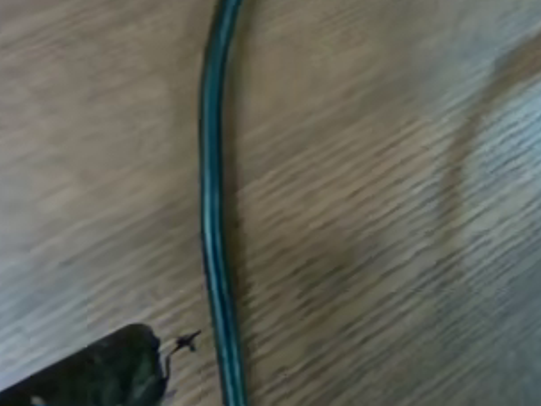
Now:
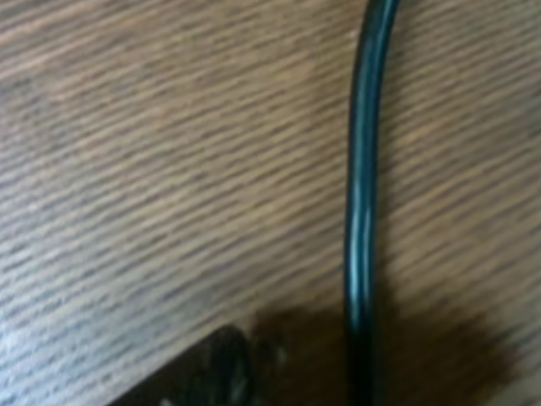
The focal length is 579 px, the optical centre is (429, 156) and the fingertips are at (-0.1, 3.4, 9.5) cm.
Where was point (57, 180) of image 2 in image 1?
out of view
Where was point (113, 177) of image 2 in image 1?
[11, 177]
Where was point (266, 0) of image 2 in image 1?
[128, 34]
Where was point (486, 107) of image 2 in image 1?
[309, 108]
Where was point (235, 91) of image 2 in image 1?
[107, 105]
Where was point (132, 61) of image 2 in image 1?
[18, 86]
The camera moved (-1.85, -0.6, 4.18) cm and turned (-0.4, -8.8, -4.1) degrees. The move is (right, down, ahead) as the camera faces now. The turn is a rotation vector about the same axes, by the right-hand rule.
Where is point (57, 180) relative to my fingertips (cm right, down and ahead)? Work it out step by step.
In image 1: out of view, so can't triangulate
Depth by eye ≈ 9.9 cm
Right of the camera = (x − centre x) × depth ÷ focal length = (57 − 429) × 9.9 ÷ 579 = -6.4 cm
Down from the camera = (y − centre y) × depth ÷ focal length = (180 − 156) × 9.9 ÷ 579 = 0.4 cm
From the fingertips = (right, down, depth) − fingertips = (-6.4, 0.4, 9.9) − (-0.1, 3.4, 9.5) = (-6.3, -3.0, 0.4) cm
Between the fingers? no
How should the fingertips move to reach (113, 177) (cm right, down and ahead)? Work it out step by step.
In image 1: (11, 177)
Lens distortion: small
Corrected for the turn = (11, 177) rotated by (0.4, 8.8, 4.1) degrees = (133, 147)
Shift in y = 147 − 177 = -30 px
Pixels from centre = 147 − 156 = -9 px
Depth = (focal length × move down − pixels from centre × move ahead) ÷ shift = (579 × (-0.6) − (-9) × 4.18) ÷ (-30) = (-347.4 − (-37.62)) ÷ (-30) = -309.78 ÷ (-30) = 10.3 cm
Right of the camera = (x − centre x) × depth ÷ focal length = (113 − 429) × 10.3 ÷ 579 = -5.6 cm
Down from the camera = (y − centre y) × depth ÷ focal length = (177 − 156) × 10.3 ÷ 579 = 0.4 cm
From the fingertips = (right, down, depth) − fingertips = (-5.6, 0.4, 10.3) − (-0.1, 3.4, 9.5) = (-5.5, -3.0, 0.8) cm
Between the fingers? no
